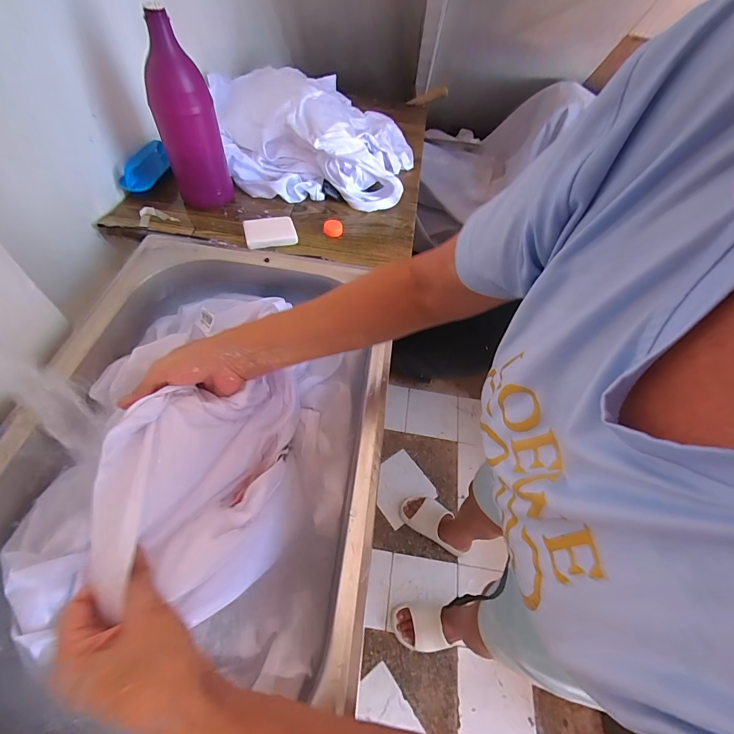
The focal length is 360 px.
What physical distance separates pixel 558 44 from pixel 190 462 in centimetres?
135.6

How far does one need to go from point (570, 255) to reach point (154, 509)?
0.358 m

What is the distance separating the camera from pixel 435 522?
1.106 meters

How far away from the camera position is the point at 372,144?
714 mm

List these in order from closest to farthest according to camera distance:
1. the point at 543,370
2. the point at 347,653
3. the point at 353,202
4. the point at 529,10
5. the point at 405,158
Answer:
the point at 543,370 → the point at 347,653 → the point at 353,202 → the point at 405,158 → the point at 529,10

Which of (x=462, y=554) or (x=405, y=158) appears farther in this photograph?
(x=462, y=554)

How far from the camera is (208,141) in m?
0.556

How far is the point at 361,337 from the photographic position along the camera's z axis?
390 millimetres

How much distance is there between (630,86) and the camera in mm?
170

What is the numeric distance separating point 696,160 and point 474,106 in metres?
1.478

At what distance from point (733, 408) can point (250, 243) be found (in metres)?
0.581

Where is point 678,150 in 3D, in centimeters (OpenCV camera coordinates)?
(12.9, -9.0, 14.8)

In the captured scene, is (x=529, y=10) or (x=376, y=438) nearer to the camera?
(x=376, y=438)

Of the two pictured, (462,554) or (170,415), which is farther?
(462,554)

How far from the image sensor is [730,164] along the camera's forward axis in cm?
13.8

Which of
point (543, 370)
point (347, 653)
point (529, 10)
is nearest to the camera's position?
point (543, 370)

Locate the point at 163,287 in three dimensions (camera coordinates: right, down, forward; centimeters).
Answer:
(-30.7, -12.0, 54.1)

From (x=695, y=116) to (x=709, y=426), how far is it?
0.409 ft

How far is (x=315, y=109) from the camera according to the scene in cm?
68.9

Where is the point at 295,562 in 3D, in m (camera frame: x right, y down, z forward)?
(-0.080, 0.217, 0.399)

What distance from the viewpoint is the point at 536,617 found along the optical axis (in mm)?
228

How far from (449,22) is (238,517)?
1290 mm

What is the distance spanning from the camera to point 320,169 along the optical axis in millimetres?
651
